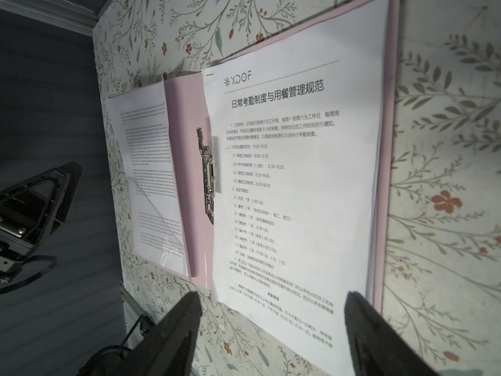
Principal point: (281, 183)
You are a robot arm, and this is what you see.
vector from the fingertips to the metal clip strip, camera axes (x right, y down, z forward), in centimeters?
(-9.0, -6.1, 20.0)
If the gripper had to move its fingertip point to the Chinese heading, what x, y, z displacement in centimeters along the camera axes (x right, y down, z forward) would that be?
(0.6, -13.2, 11.5)
